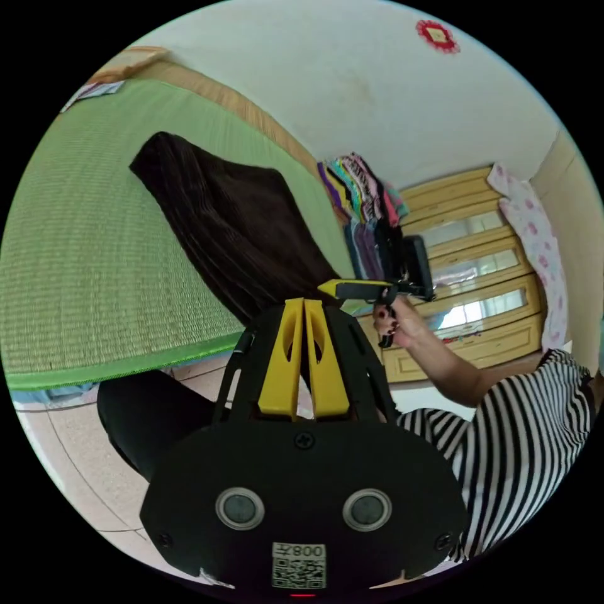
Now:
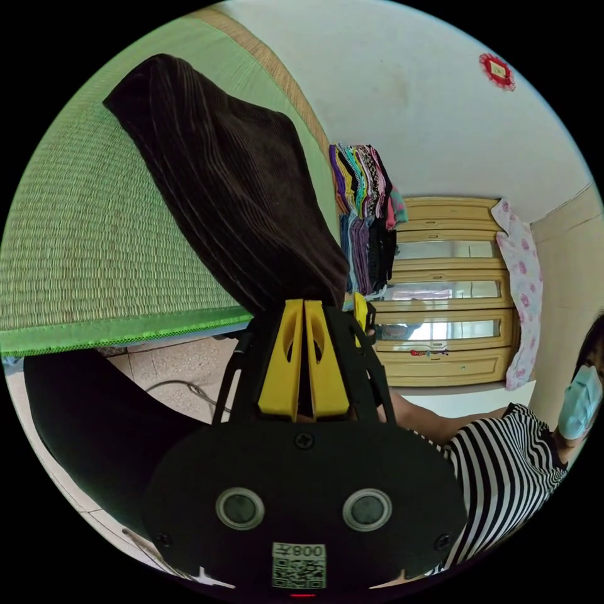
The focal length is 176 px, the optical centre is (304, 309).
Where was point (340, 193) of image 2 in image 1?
[337, 206]
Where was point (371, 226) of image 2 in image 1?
[376, 227]
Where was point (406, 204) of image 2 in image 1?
[405, 196]
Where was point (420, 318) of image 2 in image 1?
[448, 303]
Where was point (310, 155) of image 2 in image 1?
[300, 182]
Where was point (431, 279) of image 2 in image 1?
[449, 263]
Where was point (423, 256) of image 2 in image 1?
[435, 242]
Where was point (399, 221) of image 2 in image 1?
[401, 216]
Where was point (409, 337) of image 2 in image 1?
[440, 326]
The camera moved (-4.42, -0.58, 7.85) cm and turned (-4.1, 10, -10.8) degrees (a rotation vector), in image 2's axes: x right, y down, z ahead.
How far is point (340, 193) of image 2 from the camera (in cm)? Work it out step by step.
Same point in image 1: (337, 206)
Lens distortion: too large to triangulate
Depth by eye: about 83.6 cm
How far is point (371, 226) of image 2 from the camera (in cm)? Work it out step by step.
Same point in image 1: (376, 227)
Lens distortion: too large to triangulate
Depth by eye: about 119.8 cm
